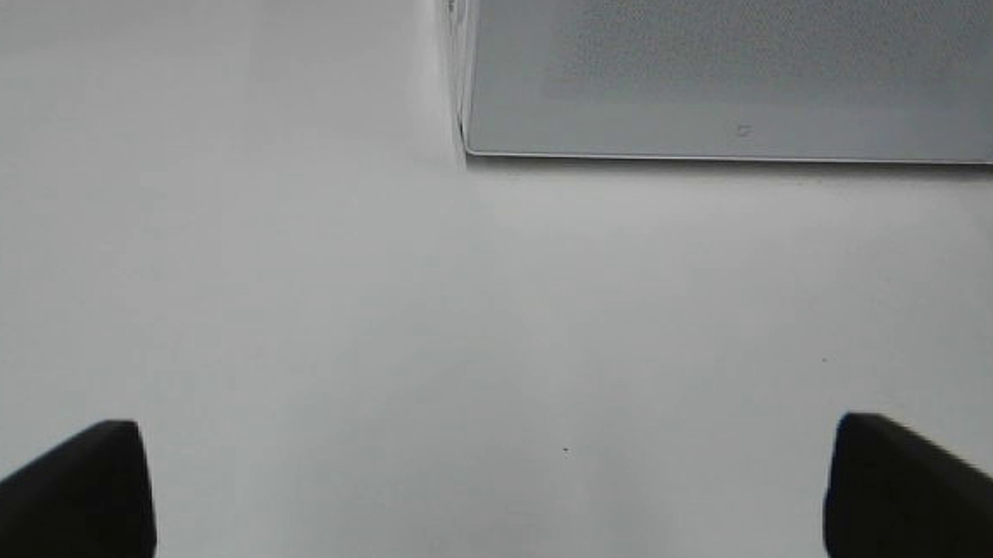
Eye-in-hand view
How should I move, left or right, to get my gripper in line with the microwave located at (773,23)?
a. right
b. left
a.
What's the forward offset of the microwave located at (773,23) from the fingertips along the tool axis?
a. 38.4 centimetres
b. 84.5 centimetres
a.
